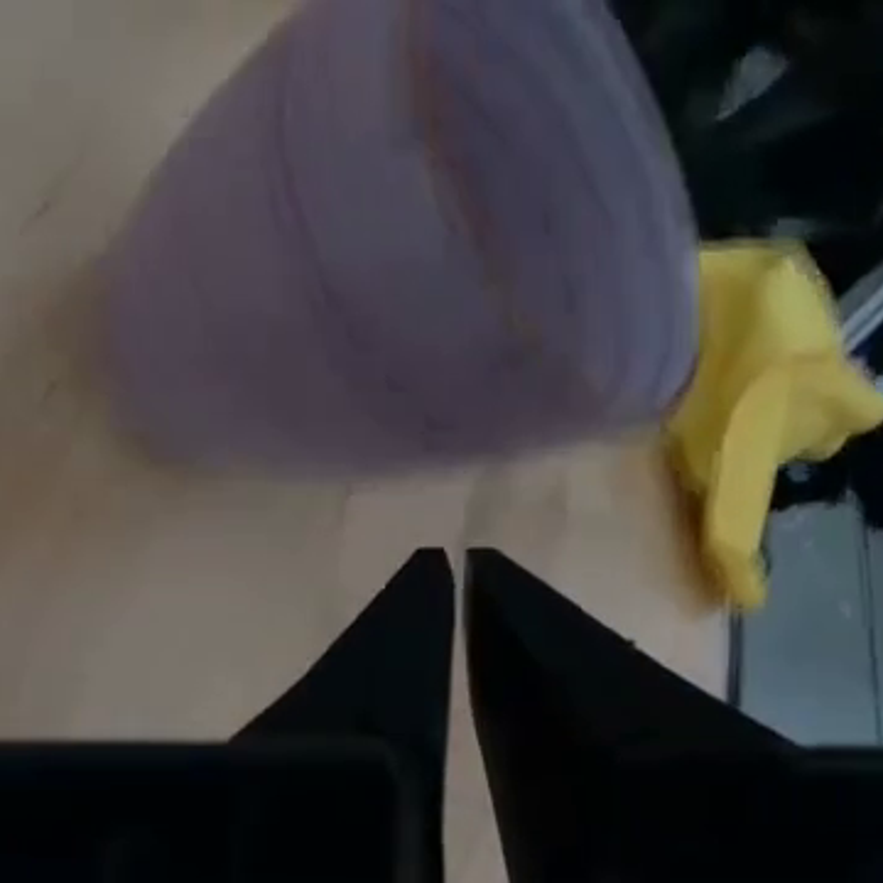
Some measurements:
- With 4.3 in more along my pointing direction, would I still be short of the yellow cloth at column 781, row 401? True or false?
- true
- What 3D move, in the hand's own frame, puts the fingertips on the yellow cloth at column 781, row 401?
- right: 6.7 in, then down: 1.9 in, then forward: 10.2 in
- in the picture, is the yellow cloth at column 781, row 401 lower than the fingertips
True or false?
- false
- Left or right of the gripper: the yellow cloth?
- right
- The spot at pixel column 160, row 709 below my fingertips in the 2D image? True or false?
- true
